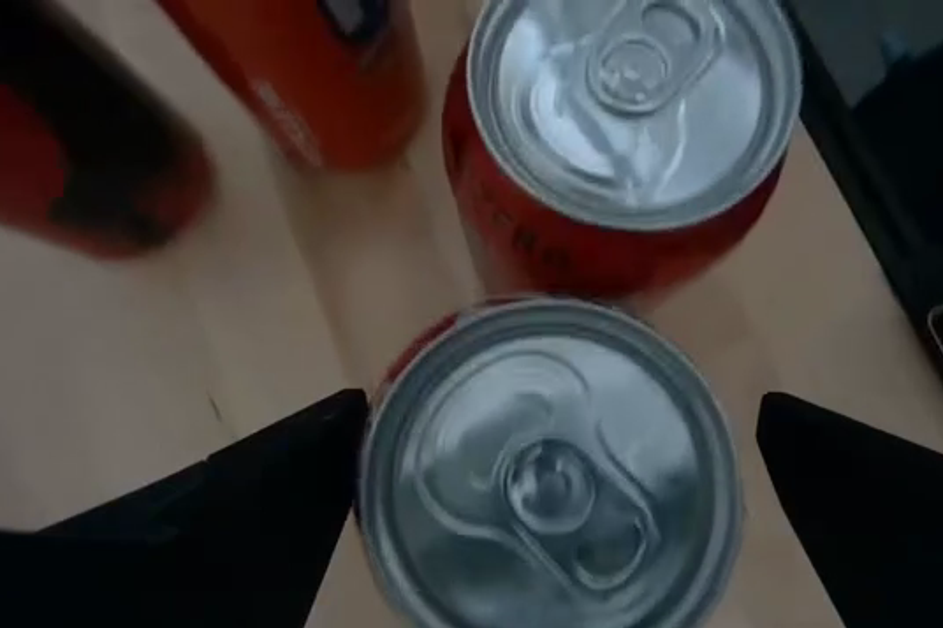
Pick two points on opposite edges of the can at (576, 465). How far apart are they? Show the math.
Physical size: about 5.6 cm
Opposite edges: (361, 465), (734, 465)
Apparent size = 734 - 361 = 373 px
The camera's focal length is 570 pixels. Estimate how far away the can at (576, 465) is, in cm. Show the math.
Depth = focal length * physical size / apparent size = 570 * 5.6 / 373 = 8.6 cm
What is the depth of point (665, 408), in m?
0.086
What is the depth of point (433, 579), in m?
0.081
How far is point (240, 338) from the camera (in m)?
0.209
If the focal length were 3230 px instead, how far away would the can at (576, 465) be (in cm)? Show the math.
Depth = focal length * physical size / apparent size = 3230 * 5.6 / 373 = 48.5 cm
